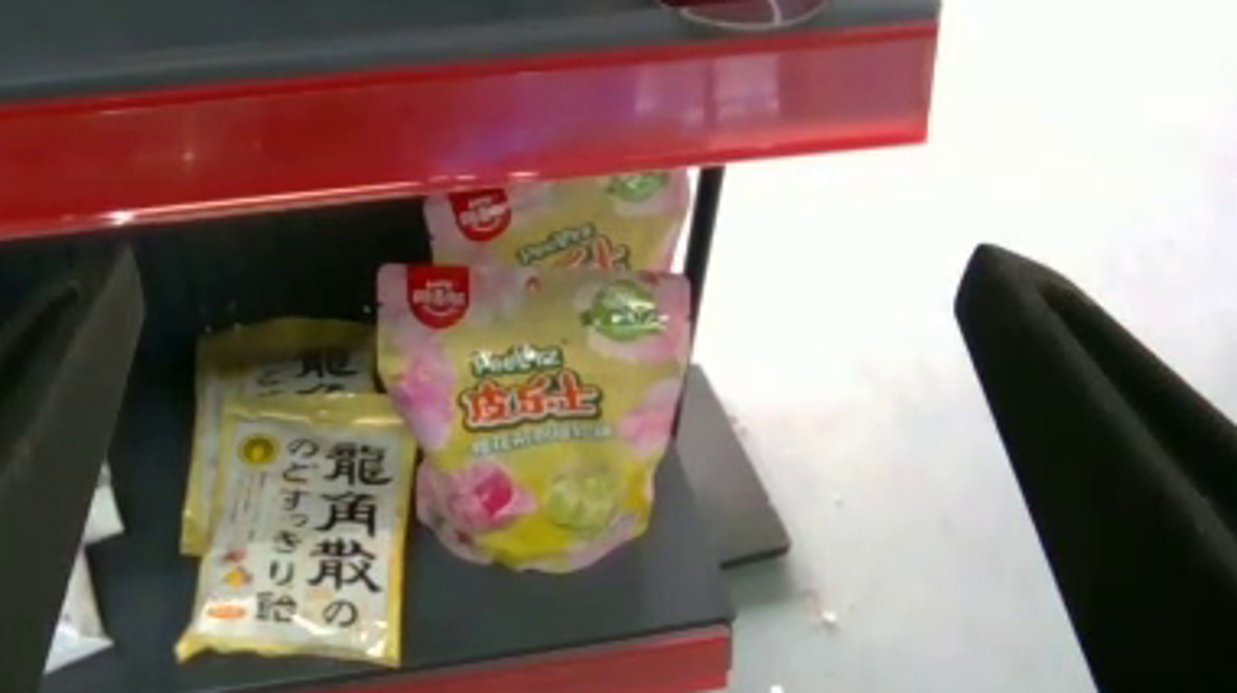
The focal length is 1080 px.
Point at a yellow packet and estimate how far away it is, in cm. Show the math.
Position in the image: (304, 561)
Endpoints: (220, 523), (405, 534)
Size in pixels = √((405 − 220)² + (534 − 523)²) = 185 px
True size ≈ 12.0 cm
Distance = focal length × true size ÷ size in pixels = 1080 × 12.0 ÷ 185 = 70.1 cm
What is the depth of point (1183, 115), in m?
1.826
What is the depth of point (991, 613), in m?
1.241
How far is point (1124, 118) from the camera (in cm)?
182.5
